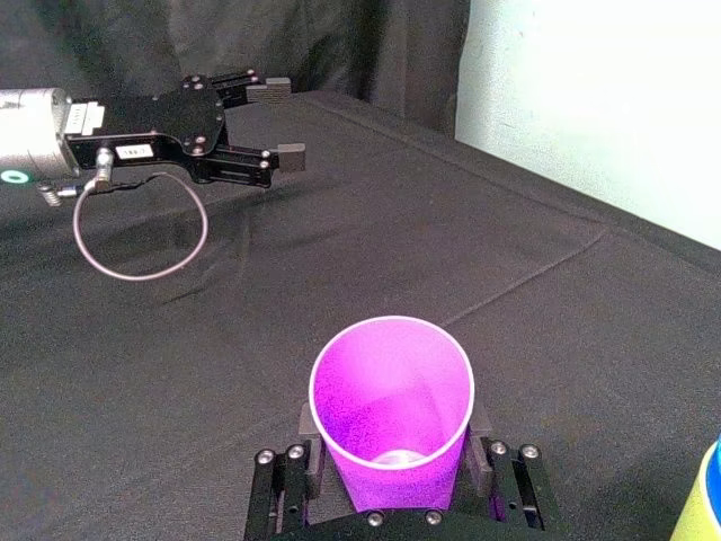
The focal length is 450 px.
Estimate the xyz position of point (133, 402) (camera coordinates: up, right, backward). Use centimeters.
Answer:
(-7.5, -13.8, -26.2)

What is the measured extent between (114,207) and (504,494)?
0.468 meters

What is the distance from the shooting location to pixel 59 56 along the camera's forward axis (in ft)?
1.983

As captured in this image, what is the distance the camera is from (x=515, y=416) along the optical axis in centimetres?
23.9

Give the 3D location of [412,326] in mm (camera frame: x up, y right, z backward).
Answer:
(-19, 19, -175)

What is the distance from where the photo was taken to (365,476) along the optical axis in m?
0.150

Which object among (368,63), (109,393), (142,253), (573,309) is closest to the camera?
(109,393)

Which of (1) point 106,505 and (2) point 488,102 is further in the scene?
(2) point 488,102

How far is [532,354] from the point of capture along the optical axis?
273 mm

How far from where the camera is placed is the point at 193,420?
0.820 feet

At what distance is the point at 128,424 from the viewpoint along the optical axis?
251 mm

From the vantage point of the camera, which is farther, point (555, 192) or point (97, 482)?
point (555, 192)

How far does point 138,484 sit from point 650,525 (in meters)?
0.241

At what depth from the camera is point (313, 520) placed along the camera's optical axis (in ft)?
0.664

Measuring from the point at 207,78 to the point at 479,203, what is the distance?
0.258m

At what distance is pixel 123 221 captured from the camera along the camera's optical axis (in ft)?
1.444

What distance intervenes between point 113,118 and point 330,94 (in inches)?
20.30

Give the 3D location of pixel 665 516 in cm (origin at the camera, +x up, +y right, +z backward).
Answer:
(-10.6, 13.3, -19.5)

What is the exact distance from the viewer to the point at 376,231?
0.396 meters

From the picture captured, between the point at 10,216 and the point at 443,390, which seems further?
the point at 10,216

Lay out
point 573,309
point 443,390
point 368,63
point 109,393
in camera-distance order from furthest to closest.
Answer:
point 368,63
point 573,309
point 109,393
point 443,390

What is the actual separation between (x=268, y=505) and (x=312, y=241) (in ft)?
0.890

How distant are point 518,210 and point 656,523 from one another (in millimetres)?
276
